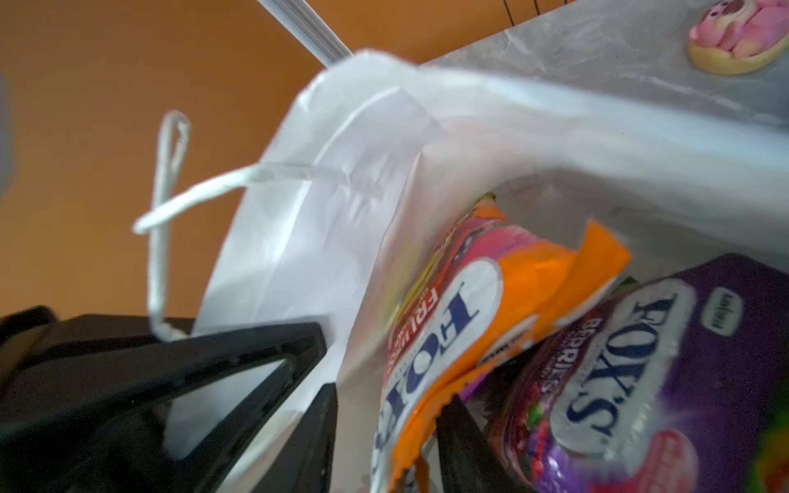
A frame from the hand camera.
the yellow-orange packet seen at (502, 286) distance (gripper tips) (cm)	5.4
the purple pack seen at (645, 362) distance (gripper tips) (cm)	8.2
